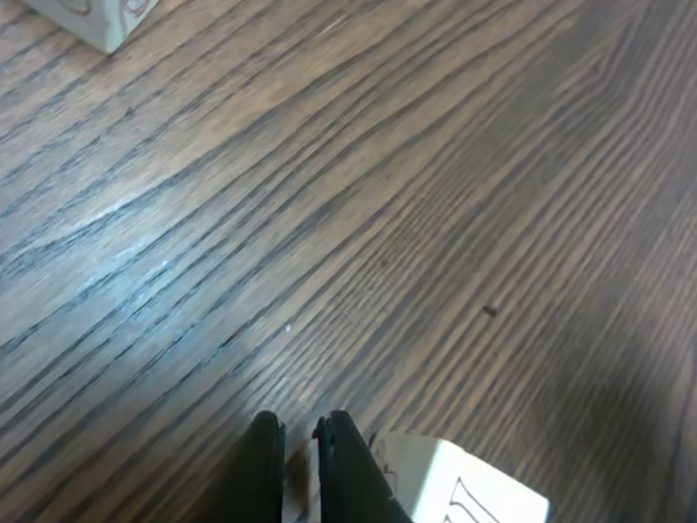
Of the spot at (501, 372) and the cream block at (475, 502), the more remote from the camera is the spot at (501, 372).
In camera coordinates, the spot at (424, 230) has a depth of 0.148 m.
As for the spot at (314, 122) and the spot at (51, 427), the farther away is the spot at (314, 122).
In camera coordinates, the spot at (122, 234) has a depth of 0.111 m.
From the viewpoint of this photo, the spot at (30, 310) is 0.099 m away.
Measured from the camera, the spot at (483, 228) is 0.157 m away.
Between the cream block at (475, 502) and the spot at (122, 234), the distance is 0.096 m.
